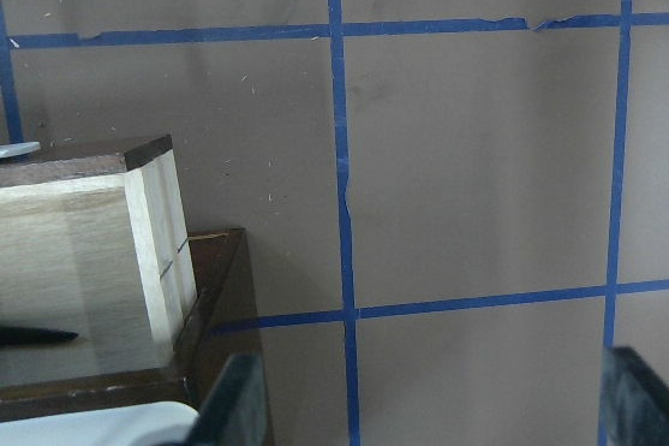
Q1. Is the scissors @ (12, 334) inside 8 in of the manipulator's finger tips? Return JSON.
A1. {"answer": false}

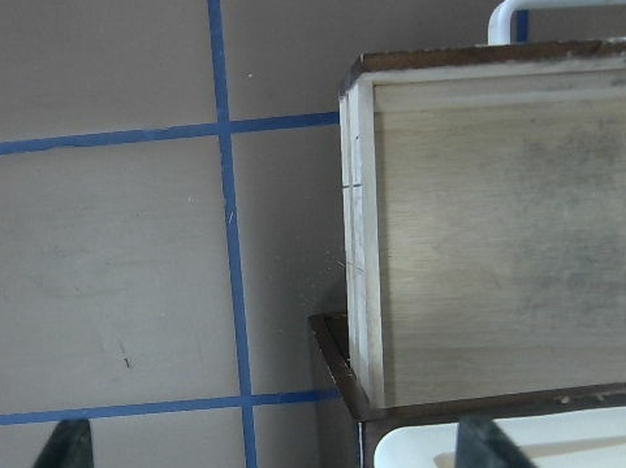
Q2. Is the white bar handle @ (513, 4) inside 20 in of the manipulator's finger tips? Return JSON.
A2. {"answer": true}

